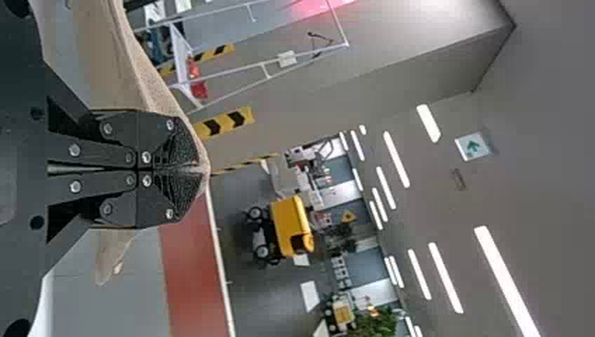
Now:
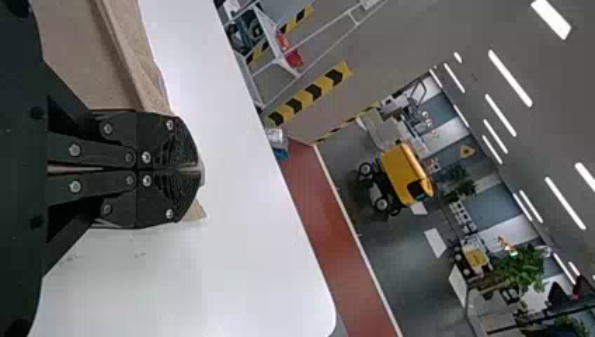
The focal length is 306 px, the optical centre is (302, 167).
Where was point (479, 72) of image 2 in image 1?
[375, 147]
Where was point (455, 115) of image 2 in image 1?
[352, 178]
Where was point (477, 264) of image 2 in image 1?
[343, 321]
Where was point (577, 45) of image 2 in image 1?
[442, 151]
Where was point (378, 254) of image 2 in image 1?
[244, 305]
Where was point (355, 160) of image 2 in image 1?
[247, 202]
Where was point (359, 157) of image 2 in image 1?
[253, 200]
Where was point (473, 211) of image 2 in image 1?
[351, 268]
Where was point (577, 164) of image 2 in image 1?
[430, 244]
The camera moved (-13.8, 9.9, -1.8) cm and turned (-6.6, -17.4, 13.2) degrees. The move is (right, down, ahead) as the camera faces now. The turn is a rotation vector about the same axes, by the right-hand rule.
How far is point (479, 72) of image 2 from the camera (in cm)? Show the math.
In image 1: (375, 147)
Lens distortion: small
With the camera's turn undone = (375, 147) rotated by (6.6, 17.4, -13.2) degrees = (474, 76)
Parallax in x = 474 − 479 = -5 px, too small to triangulate
Depth ≈ 719.9 cm
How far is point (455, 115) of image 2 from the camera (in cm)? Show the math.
In image 1: (352, 178)
Lens distortion: small
With the camera's turn undone = (352, 178) rotated by (6.6, 17.4, -13.2) degrees = (453, 117)
Parallax in x = 453 − 455 = -2 px, too small to triangulate
Depth ≈ 1263.1 cm
